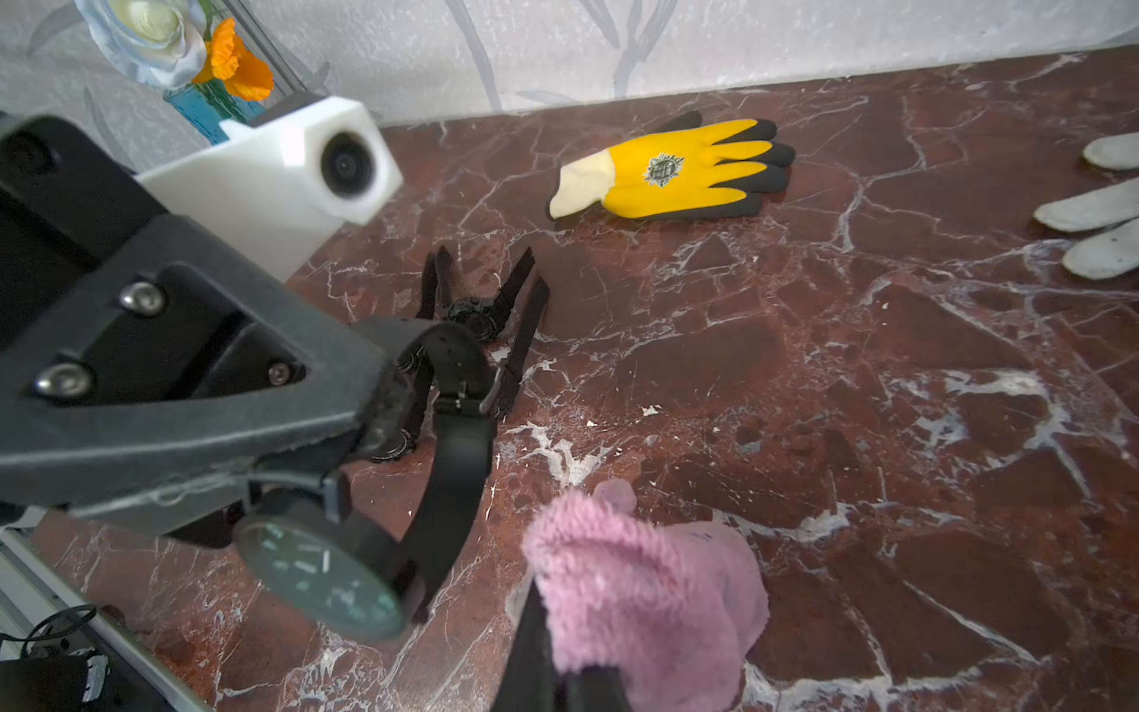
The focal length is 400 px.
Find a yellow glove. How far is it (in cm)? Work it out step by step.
Location: (702, 171)
Opposite edges: (563, 165), (789, 164)
Span in pixels = √((789 − 563)² + (165 − 164)²) = 226 px
True span ≈ 23.5 cm
Depth = focal length × true span ÷ span in pixels = 400 × 23.5 ÷ 226 = 41.6 cm
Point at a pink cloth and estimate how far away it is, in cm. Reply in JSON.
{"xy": [654, 597], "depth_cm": 7.6}
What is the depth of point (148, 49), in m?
0.32
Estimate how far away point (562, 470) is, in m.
0.33
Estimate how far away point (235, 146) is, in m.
0.13
